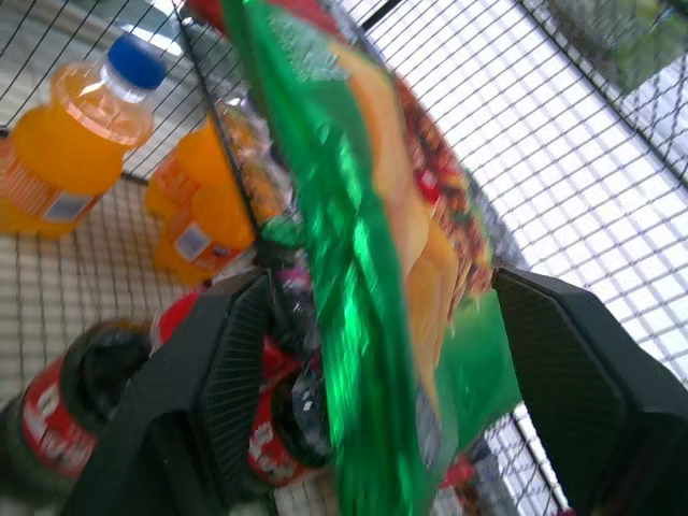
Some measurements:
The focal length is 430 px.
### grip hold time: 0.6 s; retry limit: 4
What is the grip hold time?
0.6 s

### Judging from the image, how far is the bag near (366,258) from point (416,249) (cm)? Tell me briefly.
2.8 cm or so.

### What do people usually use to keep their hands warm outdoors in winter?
Gloves or mittens

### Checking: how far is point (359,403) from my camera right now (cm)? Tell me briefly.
Somewhere near 7.9 cm.

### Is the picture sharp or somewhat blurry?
Somewhat blurry

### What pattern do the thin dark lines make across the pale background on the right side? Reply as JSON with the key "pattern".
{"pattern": "grid"}

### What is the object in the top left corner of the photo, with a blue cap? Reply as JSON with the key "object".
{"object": "bottle of orange drink"}

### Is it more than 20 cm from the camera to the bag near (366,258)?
no

